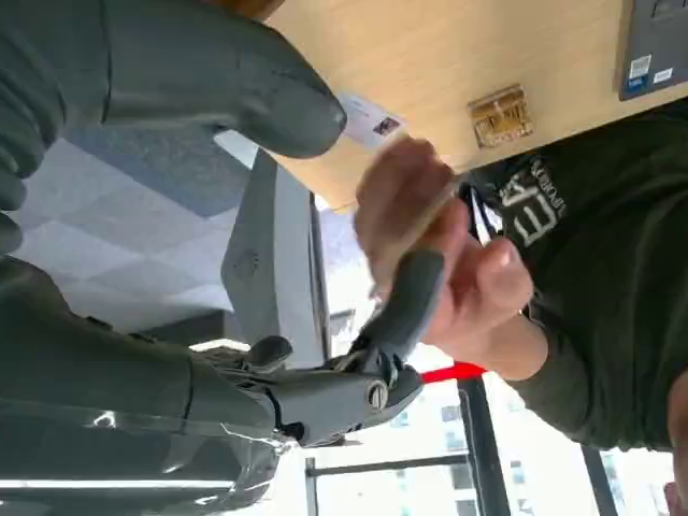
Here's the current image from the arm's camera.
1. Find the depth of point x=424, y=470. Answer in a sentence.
Point x=424, y=470 sits about 3.24 m away.
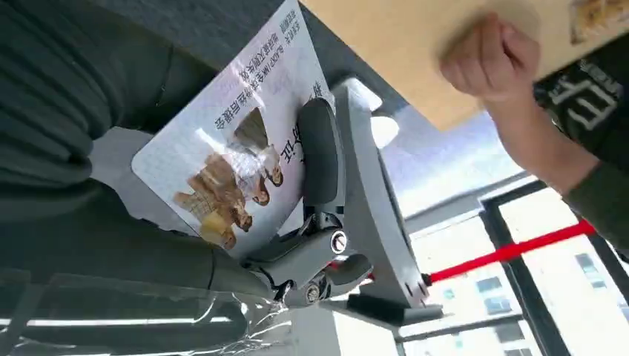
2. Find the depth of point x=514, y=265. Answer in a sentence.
Point x=514, y=265 sits about 2.82 m away.
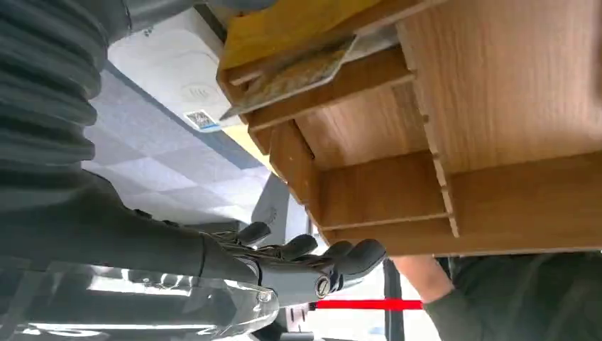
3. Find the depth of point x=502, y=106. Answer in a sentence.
Point x=502, y=106 sits about 0.19 m away.
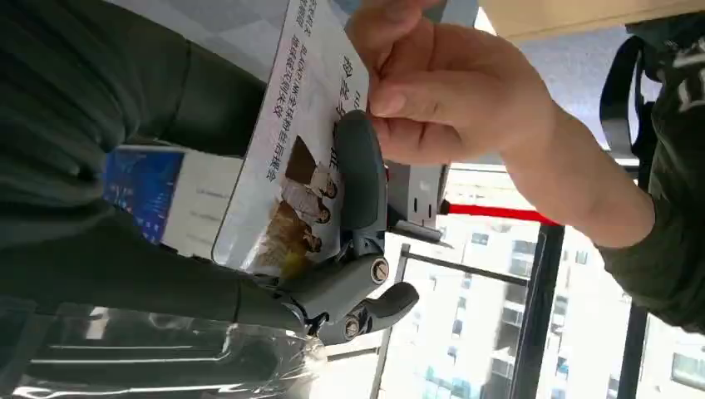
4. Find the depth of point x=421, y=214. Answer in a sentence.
Point x=421, y=214 sits about 1.19 m away.
